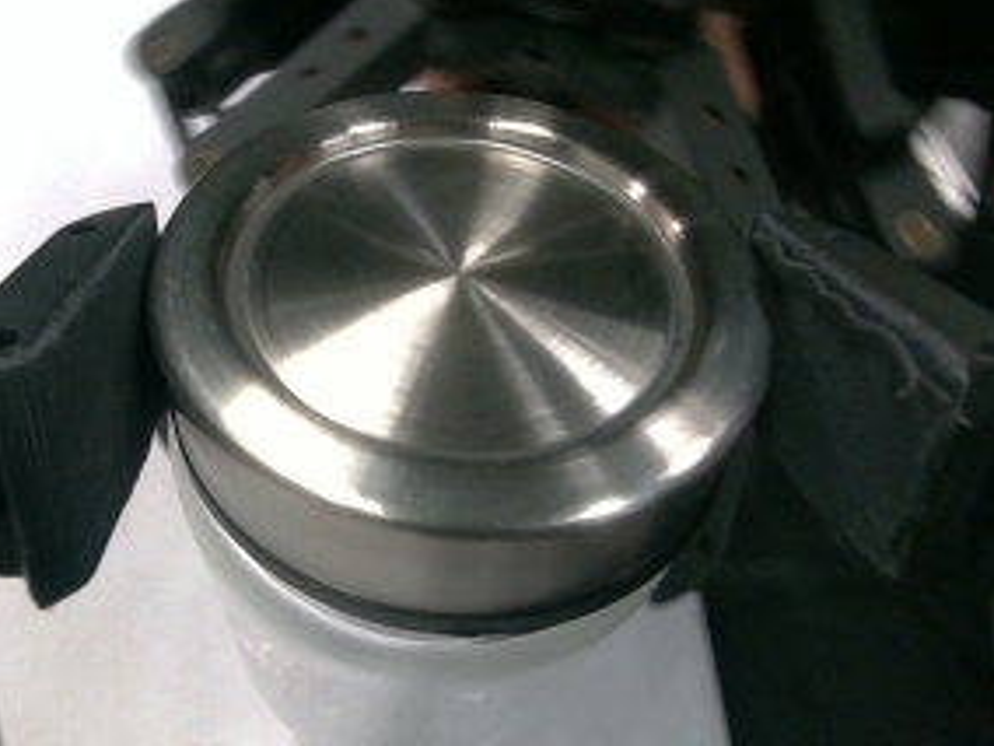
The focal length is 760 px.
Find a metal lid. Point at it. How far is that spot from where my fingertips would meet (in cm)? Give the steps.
Where the fingertips would meet: at (436, 293), depth ≈ 10.8 cm
Metal lid: at (460, 341), depth ≈ 8.4 cm
Forward = object depth - fingertip depth = 8.4 - 10.8 = -2.4 cm
Right of the fingertips ≈ 0.2 cm
Down from the fingertips ≈ 0.6 cm
Straight-line distance = √(forward² + right² + down²) = √((-2.4)² + 0.2² + 0.6²) = 2.5 cm
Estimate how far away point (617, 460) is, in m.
0.077
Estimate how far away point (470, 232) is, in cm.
9.4
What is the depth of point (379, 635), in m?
0.084
